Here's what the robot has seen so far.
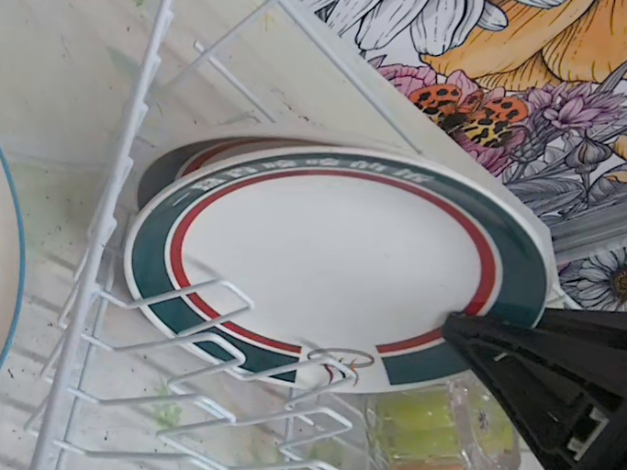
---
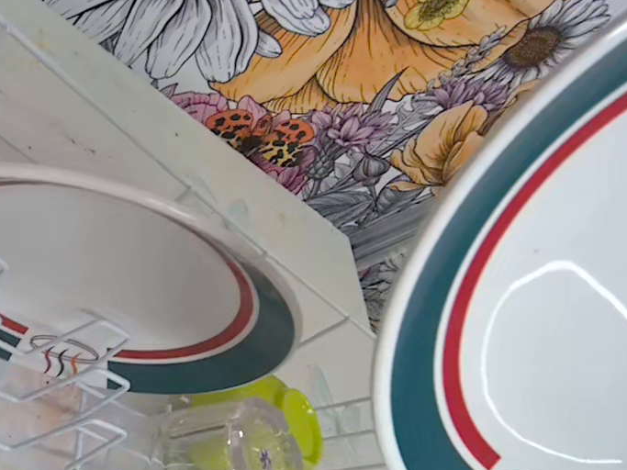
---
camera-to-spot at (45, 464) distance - 13.0 inches.
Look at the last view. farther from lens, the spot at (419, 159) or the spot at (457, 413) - The spot at (419, 159).
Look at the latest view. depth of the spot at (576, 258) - 7.1 inches.
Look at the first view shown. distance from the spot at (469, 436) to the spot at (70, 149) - 10.6 inches.
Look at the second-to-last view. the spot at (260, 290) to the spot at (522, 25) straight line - 19.2 inches.
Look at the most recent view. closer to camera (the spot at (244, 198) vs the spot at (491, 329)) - The spot at (491, 329).
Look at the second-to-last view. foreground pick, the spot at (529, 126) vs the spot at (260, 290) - The spot at (260, 290).
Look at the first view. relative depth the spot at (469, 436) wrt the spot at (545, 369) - 2.8 inches.
